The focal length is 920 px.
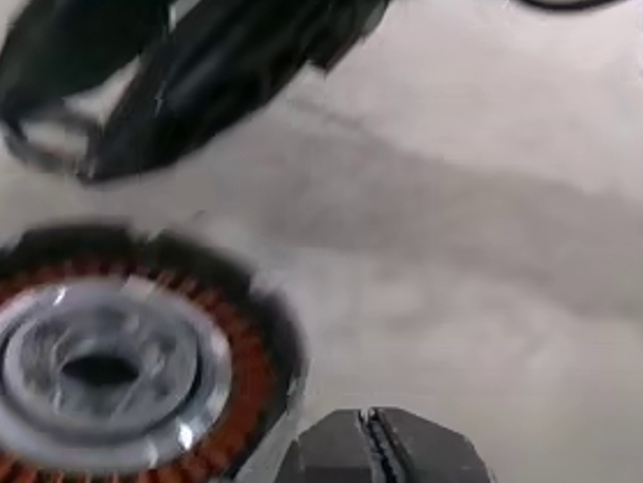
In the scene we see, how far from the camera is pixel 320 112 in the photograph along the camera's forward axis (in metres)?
0.285

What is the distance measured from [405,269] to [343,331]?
0.033 m

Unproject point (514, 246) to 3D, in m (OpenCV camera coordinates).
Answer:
(0.051, 0.002, 0.250)

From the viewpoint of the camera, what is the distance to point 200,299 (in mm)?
169

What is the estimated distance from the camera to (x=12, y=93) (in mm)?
182

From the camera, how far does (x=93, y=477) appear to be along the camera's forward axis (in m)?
0.138

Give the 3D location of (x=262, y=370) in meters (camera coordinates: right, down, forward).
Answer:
(-0.011, 0.023, 0.162)

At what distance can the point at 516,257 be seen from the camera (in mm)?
247

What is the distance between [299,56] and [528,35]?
0.179 m

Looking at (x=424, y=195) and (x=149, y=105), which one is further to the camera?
(x=424, y=195)

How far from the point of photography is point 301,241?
0.231 metres

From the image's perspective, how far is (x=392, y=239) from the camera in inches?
9.51

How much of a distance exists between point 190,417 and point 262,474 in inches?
0.61

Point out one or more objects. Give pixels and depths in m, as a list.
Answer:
- tabletop (519, 266): 0.244 m
- motor housing (95, 394): 0.151 m

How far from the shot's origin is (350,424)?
0.290ft

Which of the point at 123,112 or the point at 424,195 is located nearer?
the point at 123,112

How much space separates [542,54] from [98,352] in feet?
0.759
